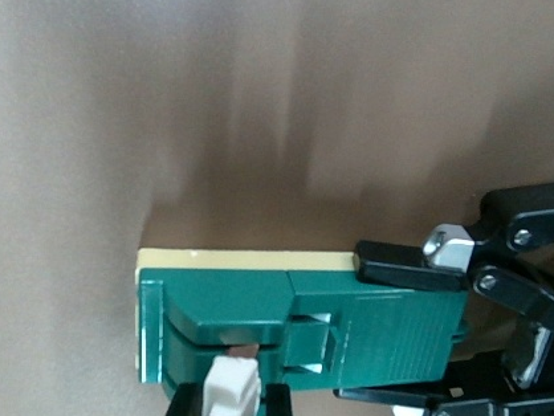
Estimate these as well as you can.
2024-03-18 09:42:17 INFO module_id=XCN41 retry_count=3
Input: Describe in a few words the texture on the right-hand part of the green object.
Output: Fine parallel raised ridges
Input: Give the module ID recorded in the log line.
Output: The module ID is XCN41.
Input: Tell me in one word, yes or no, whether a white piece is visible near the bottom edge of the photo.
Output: Yes
Input: Can you tell how far the spot located at (277, 329) is from the camera in m? Digits only.
Output: 0.160
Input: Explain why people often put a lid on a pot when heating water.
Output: A lid traps heat and steam, so the water boils faster.
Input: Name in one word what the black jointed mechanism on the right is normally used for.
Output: Gripping
Input: ok so the spot at (502, 341) and the spot at (427, 312), which one is further away from the camera in this shot
Output: spot at (502, 341)
